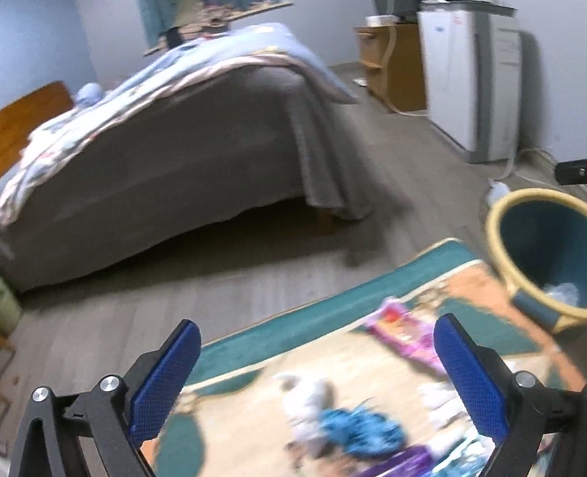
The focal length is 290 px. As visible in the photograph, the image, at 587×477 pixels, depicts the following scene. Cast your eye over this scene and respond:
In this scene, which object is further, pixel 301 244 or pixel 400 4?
pixel 400 4

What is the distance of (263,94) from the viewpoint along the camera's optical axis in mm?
569

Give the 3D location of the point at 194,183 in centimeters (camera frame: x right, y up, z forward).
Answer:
(-24.7, 13.5, 68.9)

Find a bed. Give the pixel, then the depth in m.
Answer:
[167, 145], 0.640 m

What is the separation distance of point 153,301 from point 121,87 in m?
1.375

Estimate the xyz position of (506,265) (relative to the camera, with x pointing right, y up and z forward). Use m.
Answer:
(0.252, -0.033, 0.278)

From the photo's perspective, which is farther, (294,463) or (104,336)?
(104,336)

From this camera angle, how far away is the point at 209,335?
649 mm

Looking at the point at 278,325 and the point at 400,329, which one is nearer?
the point at 400,329

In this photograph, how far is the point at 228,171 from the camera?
67.0cm

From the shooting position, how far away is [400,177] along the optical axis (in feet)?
3.064

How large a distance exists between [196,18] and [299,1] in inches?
42.92

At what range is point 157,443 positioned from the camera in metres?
0.255

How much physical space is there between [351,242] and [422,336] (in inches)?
19.89

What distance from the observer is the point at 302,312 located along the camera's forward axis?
0.348 metres

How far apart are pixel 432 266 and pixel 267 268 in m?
0.498

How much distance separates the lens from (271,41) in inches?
23.53

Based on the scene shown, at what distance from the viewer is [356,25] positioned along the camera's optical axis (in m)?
2.345
